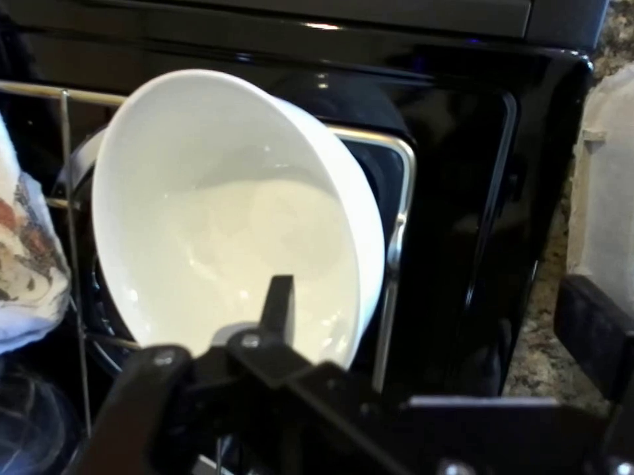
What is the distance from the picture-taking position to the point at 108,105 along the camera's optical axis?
0.777ft

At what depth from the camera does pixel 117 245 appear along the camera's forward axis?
218mm

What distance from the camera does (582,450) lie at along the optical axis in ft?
0.267

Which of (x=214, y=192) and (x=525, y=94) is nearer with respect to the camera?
(x=525, y=94)

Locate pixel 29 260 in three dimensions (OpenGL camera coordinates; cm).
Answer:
(-15.2, -1.2, -26.2)

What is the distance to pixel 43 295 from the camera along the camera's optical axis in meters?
0.263

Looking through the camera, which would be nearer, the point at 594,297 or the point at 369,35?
the point at 594,297

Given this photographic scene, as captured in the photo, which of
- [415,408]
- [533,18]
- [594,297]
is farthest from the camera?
[533,18]

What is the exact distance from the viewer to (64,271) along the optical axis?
265 mm

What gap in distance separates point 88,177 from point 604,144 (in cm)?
23.6

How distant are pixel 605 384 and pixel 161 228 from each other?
0.184m

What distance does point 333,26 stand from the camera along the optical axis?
0.207m

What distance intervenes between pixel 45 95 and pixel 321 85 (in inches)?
5.44

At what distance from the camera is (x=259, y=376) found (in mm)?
101

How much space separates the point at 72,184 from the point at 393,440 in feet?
0.783

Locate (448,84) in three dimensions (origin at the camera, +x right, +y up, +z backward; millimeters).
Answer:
(56, 65, -205)

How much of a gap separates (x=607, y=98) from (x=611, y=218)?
0.045 m

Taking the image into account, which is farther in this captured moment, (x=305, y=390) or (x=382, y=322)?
(x=382, y=322)

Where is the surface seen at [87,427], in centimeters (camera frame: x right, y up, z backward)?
(-14.2, -11.8, -30.5)

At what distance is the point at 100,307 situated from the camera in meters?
0.283

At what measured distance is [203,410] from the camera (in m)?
0.113

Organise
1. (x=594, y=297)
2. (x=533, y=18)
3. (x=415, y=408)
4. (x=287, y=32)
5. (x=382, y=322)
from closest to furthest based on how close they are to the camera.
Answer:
(x=415, y=408)
(x=594, y=297)
(x=533, y=18)
(x=287, y=32)
(x=382, y=322)

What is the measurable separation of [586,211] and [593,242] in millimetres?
12
